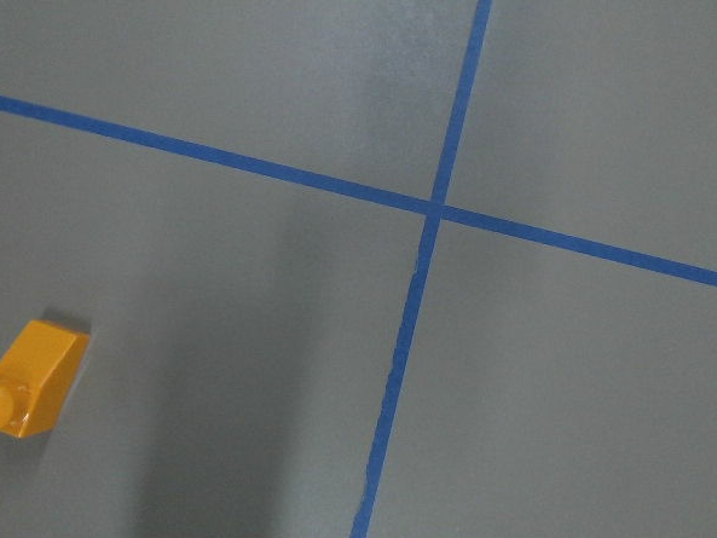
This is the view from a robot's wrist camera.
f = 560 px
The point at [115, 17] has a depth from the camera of 0.39 meters.
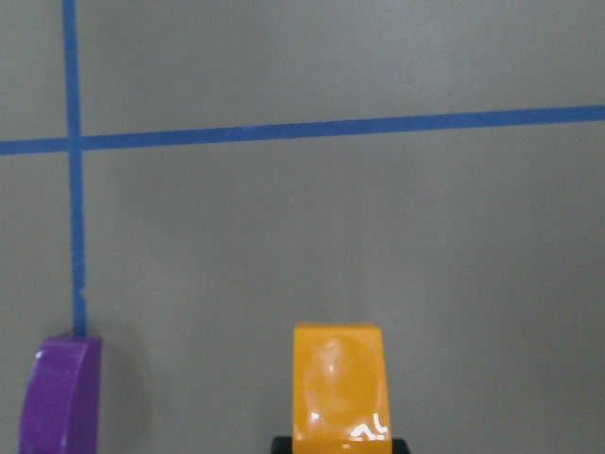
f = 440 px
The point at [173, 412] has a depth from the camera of 0.29 meters.
